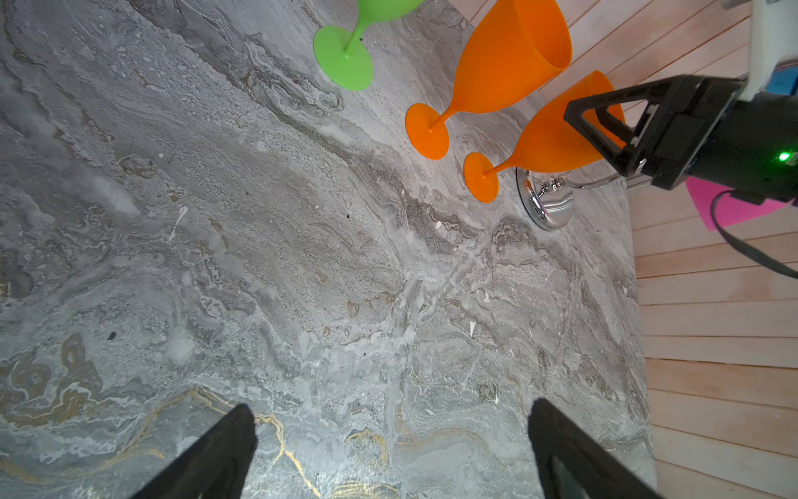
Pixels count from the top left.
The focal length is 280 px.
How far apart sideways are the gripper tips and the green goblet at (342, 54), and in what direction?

Left: 5.2 cm

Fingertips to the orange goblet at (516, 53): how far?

27.2 cm

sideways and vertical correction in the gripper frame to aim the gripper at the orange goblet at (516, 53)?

Right: 10.8 cm; up: 12.6 cm

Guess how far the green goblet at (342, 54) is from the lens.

32.6 cm

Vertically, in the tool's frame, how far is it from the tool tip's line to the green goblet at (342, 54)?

Up: 13.9 cm

